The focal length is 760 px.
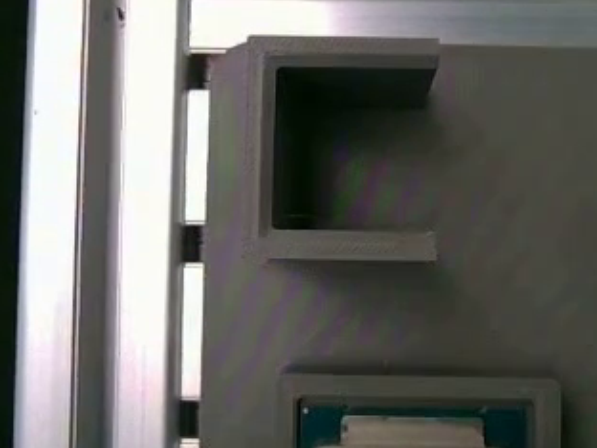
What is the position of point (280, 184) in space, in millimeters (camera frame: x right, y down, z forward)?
(-3, -7, 139)

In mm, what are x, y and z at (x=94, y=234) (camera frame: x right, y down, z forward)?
(-47, 2, 181)

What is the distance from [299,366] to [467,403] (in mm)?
36

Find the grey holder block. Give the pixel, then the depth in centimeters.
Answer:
(540, 404), 15.1 centimeters

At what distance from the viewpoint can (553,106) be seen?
0.164 m

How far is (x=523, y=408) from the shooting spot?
15.2cm

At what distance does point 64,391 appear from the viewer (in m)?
0.179

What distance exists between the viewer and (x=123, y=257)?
180mm

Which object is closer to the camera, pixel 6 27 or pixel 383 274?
pixel 383 274

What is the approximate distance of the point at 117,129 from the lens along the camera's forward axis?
7.13 inches

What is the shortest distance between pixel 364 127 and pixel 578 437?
0.272ft

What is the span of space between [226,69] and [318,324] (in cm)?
6.1

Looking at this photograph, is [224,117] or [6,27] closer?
[224,117]

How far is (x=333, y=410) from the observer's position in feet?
0.501

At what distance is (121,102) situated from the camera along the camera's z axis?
0.594 feet

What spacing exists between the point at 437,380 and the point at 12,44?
1.037 metres

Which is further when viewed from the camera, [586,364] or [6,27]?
[6,27]

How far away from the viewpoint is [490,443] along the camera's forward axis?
15.2 cm
